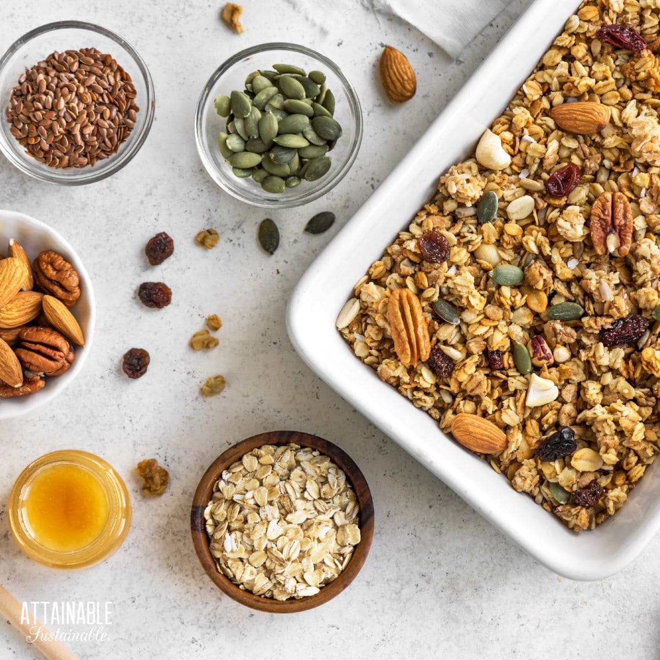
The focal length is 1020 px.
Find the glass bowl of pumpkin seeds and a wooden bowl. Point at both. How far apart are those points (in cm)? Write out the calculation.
Glass bowl of pumpkin seeds: pixel (278, 125), depth ~ 41.5 cm
Wooden bowl: pixel (208, 491), depth ~ 42.1 cm
Gap across the image ~ 15.3 cm
Depth gap = 42.1 - 41.5 = 0.6 cm
Total distance = sqrt(gap across the image**2 + depth gap**2) = sqrt(15.3**2 + 0.6**2) = 15.3 cm
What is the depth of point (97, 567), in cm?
43.8
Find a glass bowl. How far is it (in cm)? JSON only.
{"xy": [237, 81], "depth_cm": 42.9}
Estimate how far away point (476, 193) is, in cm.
39.6
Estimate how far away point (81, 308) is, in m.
0.412
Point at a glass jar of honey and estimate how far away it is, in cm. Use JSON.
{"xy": [69, 510], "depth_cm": 42.5}
